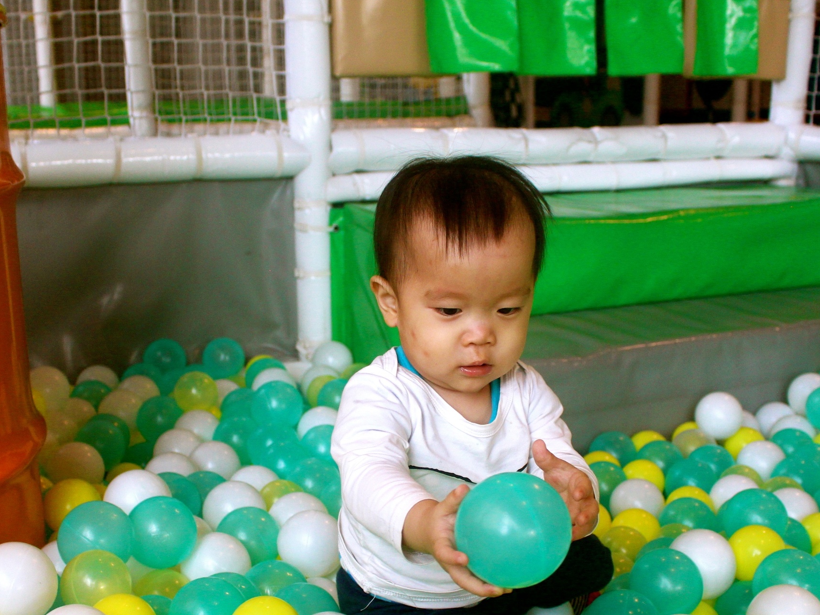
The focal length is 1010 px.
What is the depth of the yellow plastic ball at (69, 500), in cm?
161.9
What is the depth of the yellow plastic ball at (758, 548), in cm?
149.7
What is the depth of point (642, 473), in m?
1.84
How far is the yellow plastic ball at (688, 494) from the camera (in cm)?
174.2
